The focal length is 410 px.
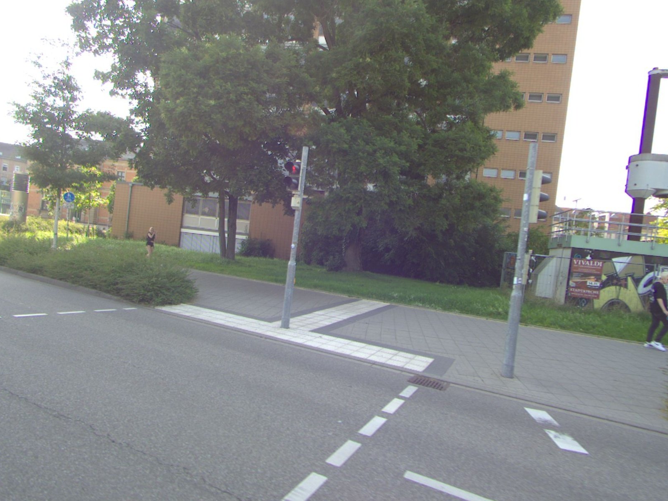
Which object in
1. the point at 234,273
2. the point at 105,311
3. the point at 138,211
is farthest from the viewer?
the point at 138,211

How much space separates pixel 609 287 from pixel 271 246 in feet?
71.0

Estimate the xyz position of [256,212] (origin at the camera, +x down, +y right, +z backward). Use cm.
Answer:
(-274, -584, -3103)

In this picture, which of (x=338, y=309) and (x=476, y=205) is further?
(x=476, y=205)

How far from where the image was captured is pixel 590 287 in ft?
44.5

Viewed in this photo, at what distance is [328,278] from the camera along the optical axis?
17.2 m

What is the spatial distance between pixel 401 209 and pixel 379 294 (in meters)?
3.85

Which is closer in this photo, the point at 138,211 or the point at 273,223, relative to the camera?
the point at 273,223

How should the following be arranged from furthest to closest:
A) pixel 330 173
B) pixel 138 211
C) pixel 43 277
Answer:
1. pixel 138 211
2. pixel 330 173
3. pixel 43 277

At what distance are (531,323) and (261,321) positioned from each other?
7563 millimetres

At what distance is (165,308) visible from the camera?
28.9 ft

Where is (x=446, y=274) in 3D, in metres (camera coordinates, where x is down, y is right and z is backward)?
(1.23, 5.96, -22.19)

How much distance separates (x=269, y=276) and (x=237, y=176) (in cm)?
395

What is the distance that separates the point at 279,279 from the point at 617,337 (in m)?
10.6

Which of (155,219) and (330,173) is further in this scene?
(155,219)

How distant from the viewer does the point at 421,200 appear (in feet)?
53.2

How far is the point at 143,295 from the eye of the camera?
890 cm

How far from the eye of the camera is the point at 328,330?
8.41 meters

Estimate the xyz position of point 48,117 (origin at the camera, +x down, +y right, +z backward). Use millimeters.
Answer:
(-3503, -7825, -10985)

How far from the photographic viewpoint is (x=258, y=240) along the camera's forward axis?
101 feet

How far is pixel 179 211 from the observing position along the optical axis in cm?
3230

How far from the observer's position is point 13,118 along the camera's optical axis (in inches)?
414

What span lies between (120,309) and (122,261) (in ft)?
6.71
